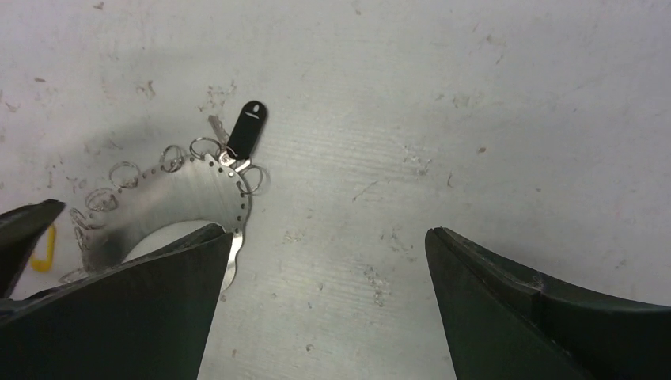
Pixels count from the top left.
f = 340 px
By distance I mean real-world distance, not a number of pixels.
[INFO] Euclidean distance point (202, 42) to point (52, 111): 167 mm.
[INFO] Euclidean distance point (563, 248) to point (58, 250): 410 mm.
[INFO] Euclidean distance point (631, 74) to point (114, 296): 282 mm.
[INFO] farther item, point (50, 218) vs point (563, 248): Point (563, 248).
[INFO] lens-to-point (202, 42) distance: 280 mm.
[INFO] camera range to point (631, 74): 208 mm.
